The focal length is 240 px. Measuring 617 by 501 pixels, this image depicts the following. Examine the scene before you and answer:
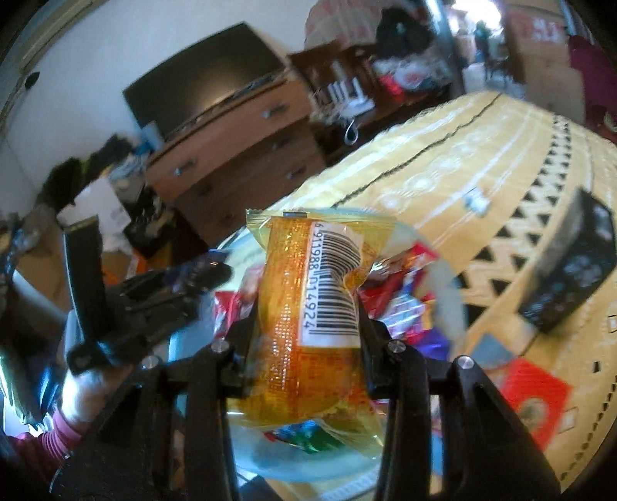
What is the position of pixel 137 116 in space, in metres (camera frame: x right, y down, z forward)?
(-0.880, -0.679, 0.889)

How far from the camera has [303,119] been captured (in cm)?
110.4

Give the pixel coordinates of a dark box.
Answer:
[570, 277]

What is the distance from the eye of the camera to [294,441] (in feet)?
0.566

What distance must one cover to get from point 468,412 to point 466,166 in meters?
0.595

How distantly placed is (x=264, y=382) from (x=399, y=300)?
0.631ft

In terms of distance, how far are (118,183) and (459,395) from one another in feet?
4.463

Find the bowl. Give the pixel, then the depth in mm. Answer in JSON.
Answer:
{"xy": [447, 293], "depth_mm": 208}

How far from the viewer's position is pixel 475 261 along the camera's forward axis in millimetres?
315

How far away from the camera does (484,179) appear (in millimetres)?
412

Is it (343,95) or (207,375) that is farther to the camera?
(343,95)

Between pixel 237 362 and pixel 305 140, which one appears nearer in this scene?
pixel 237 362

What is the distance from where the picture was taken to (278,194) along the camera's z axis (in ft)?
4.112

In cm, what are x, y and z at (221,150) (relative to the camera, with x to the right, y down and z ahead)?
(-34.4, -39.4, 89.8)

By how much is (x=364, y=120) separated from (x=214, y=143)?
0.867m

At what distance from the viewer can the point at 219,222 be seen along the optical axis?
1175 millimetres

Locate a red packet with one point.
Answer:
[536, 397]

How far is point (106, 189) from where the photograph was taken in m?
0.699

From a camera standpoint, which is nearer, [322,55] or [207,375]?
[207,375]

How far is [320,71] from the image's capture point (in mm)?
1289

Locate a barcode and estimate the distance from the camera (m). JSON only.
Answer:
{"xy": [308, 308], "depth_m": 0.095}
